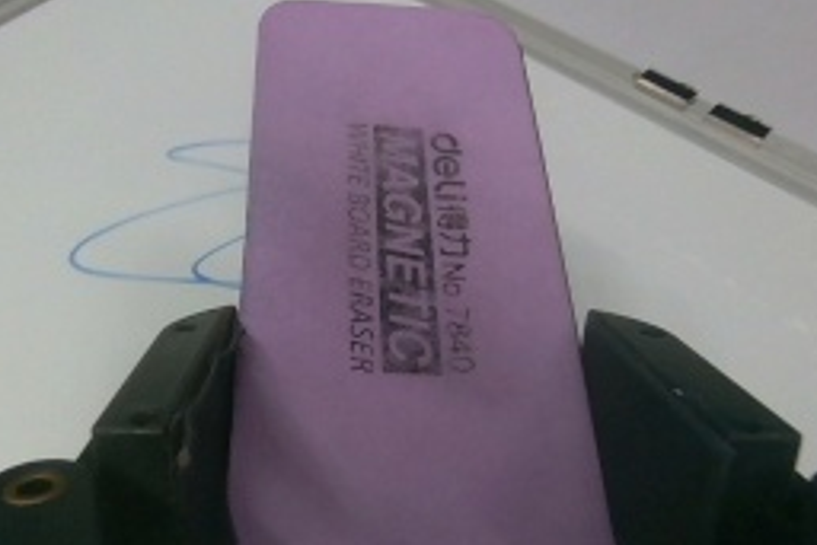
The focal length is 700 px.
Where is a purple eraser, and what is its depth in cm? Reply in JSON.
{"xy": [419, 495], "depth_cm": 8.4}
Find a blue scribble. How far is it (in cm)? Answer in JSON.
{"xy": [193, 154], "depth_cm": 22.8}
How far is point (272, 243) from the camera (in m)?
0.100
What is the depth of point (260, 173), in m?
0.109
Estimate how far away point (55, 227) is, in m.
0.215
